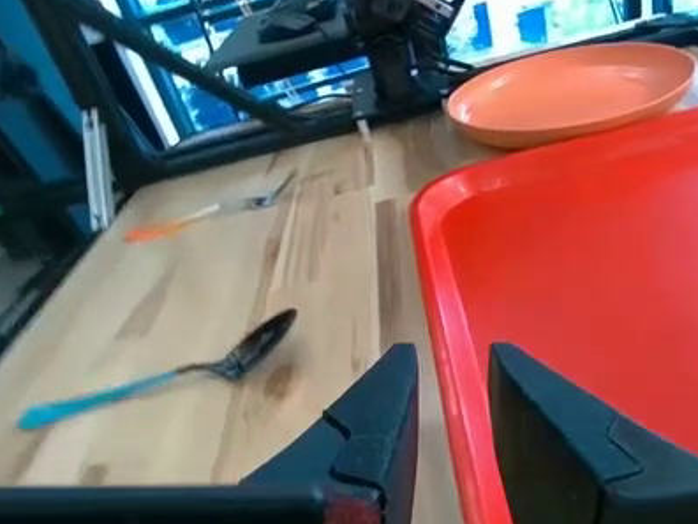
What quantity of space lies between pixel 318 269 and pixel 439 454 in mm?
220

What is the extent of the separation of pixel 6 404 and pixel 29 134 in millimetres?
489

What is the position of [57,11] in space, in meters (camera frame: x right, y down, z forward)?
(-0.329, -0.284, 0.683)

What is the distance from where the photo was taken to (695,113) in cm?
46.0

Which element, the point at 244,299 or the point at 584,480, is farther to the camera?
the point at 244,299

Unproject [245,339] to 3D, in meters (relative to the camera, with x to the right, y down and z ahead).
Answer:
(-0.066, 0.051, 0.384)

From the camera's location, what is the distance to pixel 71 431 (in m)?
0.382

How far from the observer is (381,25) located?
2.204 feet

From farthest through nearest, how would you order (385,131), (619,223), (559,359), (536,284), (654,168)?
(385,131)
(654,168)
(619,223)
(536,284)
(559,359)

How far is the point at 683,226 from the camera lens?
0.369 metres

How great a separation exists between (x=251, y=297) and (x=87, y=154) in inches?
15.49

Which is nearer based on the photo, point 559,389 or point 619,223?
point 559,389

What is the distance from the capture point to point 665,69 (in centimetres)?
55.3

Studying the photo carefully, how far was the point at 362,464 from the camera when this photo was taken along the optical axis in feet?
0.202

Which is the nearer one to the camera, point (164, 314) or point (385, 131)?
point (164, 314)

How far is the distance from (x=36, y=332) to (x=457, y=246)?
1.201 feet

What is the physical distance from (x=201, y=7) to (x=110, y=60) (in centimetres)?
272.3

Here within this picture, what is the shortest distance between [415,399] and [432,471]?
0.678ft

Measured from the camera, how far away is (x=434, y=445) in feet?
0.930

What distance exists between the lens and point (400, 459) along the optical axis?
0.069m

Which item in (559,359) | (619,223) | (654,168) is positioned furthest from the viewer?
(654,168)

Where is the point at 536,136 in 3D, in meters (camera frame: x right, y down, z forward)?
(0.164, -0.109, 0.486)

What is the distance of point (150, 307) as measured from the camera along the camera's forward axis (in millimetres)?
494
